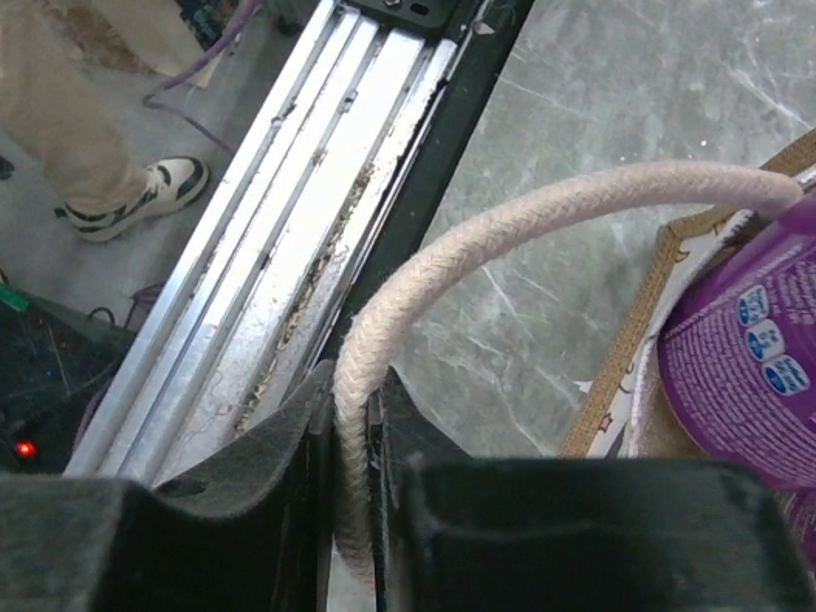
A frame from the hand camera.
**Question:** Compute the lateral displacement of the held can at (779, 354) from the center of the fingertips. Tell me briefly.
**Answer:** Around 8.9 centimeters right.

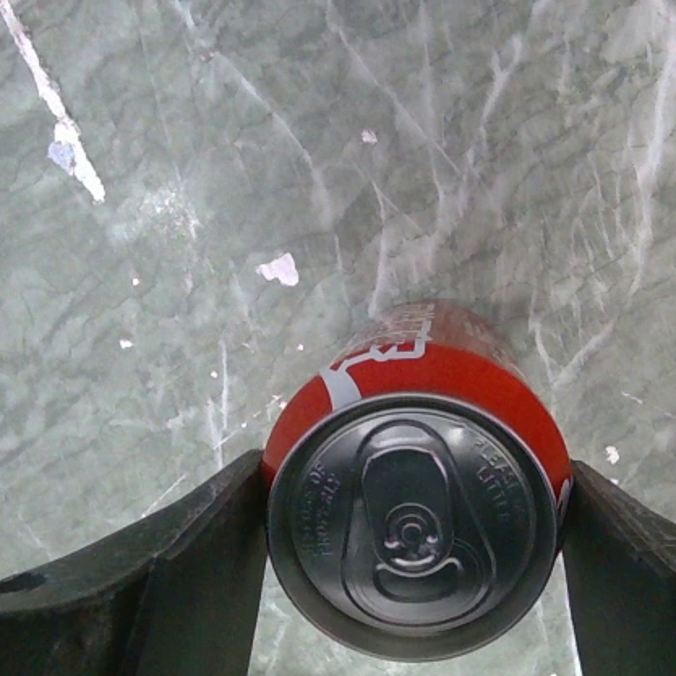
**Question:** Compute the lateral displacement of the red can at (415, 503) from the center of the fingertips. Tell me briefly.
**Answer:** Around 0.3 centimeters left.

